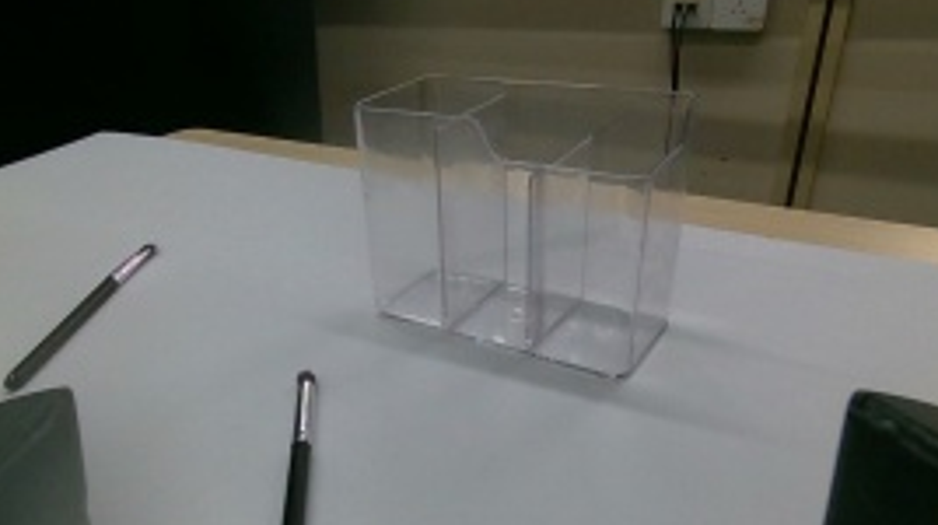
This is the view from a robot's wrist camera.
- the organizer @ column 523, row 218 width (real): 0.131 m
